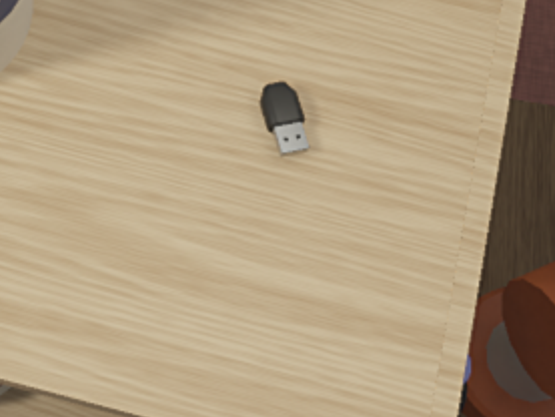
How far does the spot at pixel (529, 385) lie from the point of view of this shot in cm? Round it. Write numbers in words.
Answer:
eighty-seven centimetres
I'm wondering how far the plug at pixel (283, 117) is from the spot at pixel (1, 397). Give it in cm. Round it. Write numbers in words.
Answer:
twenty-six centimetres
Is the plug at pixel (283, 117) at less than 90 centimetres from the camera? (yes/no)
Answer:
yes
Is the spot at pixel (251, 209) or is the spot at pixel (1, 397) the farther one from the camera?
Answer:
the spot at pixel (1, 397)
Any idea how far the spot at pixel (529, 385) is from the spot at pixel (251, 209) in cm? Round it. Write numbers in words.
Answer:
forty-four centimetres
